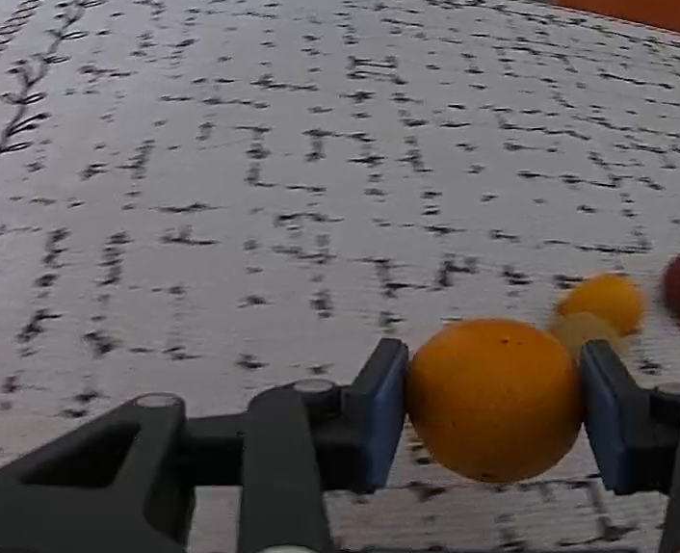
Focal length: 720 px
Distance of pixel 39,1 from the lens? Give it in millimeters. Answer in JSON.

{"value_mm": 365}

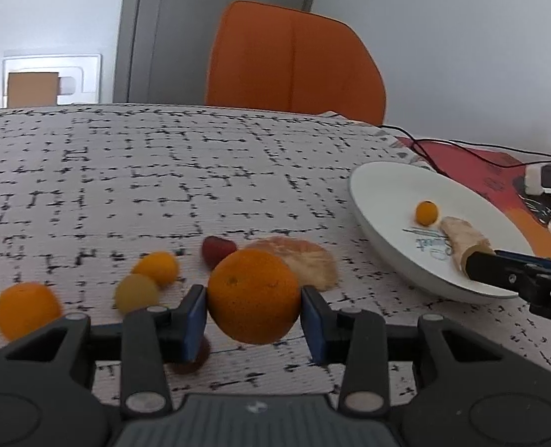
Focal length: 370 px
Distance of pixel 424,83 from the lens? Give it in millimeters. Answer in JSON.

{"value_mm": 1107}

